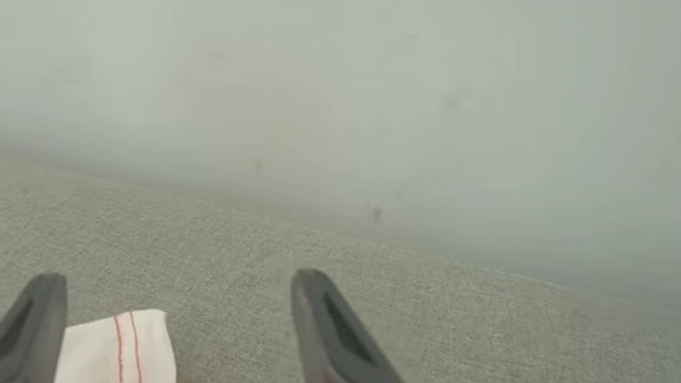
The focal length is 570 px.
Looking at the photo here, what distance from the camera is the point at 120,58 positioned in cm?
38.7

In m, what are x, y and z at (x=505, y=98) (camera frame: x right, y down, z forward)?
(0.086, -0.049, 0.349)

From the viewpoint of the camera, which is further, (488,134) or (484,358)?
(488,134)

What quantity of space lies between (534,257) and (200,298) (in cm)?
26.2

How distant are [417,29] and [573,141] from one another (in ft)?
0.348

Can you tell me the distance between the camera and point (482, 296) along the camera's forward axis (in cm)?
21.6

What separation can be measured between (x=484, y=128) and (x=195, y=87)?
0.183m

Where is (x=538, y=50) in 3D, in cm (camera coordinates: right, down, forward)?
(9.7, -7.0, 33.1)

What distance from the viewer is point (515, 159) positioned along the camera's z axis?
0.368m

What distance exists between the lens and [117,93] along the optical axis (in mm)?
404

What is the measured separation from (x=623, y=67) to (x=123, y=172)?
0.335 m

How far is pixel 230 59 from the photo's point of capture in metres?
0.371

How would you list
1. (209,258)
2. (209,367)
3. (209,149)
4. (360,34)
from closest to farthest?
(209,367) < (209,258) < (360,34) < (209,149)

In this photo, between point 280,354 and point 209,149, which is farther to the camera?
point 209,149

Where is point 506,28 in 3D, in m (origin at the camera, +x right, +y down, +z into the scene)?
(0.080, -0.081, 0.329)

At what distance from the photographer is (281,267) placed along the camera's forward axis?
223mm

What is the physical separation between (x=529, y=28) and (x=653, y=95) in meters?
0.070

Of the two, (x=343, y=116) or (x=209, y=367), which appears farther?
(x=343, y=116)

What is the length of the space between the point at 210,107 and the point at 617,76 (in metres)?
0.232

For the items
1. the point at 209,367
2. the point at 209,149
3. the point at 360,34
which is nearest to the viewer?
the point at 209,367

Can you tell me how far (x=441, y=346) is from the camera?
194 mm

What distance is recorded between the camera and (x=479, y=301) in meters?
0.214

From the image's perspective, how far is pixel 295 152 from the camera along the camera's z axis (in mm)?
400
